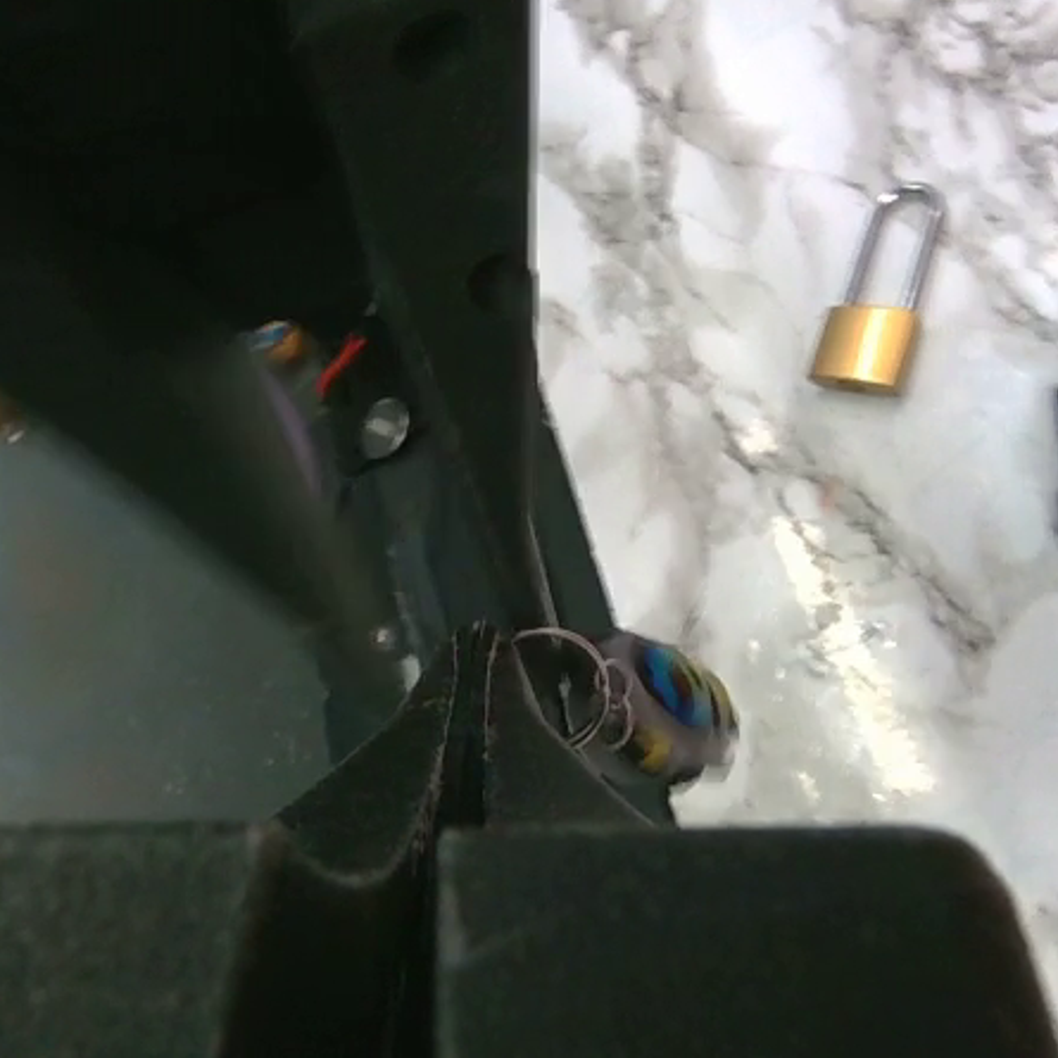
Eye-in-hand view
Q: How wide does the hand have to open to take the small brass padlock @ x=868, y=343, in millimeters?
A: 25 millimeters.
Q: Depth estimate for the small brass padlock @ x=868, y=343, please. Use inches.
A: 11.8 inches.
